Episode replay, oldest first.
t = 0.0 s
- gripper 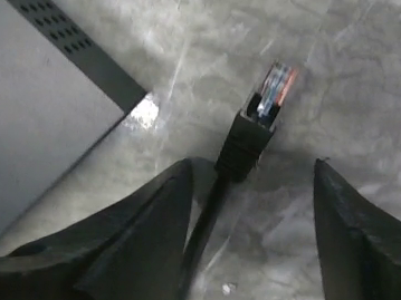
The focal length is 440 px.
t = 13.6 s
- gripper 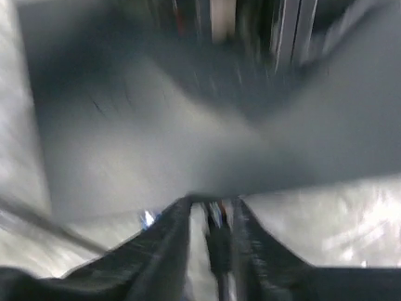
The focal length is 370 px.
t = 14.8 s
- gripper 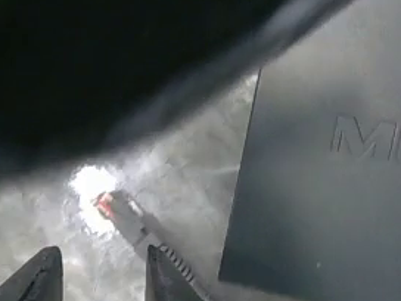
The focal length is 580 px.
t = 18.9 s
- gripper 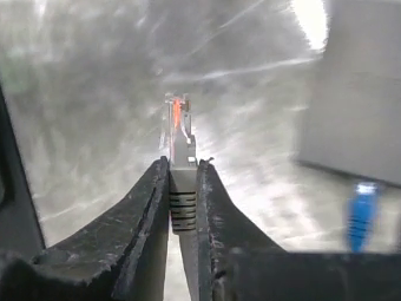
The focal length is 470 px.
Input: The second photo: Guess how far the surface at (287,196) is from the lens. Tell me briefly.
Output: The surface at (287,196) sits about 172mm away.
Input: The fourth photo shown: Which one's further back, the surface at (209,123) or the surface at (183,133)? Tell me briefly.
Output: The surface at (209,123) lies farther out.
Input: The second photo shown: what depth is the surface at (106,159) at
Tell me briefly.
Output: Around 153mm.
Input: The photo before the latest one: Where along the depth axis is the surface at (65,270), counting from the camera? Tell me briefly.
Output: It's about 205mm away.
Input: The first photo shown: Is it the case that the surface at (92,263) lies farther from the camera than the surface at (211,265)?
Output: No.
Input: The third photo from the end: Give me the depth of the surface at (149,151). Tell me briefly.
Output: The camera is 151mm from the surface at (149,151).
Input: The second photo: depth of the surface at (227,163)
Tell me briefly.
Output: That's 149mm.
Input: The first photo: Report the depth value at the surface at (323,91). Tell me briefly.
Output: I'd estimate 141mm.
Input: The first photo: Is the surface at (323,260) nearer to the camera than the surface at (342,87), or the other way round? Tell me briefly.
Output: The surface at (323,260), I think.
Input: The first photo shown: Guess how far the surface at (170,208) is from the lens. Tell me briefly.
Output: About 119mm from the camera.
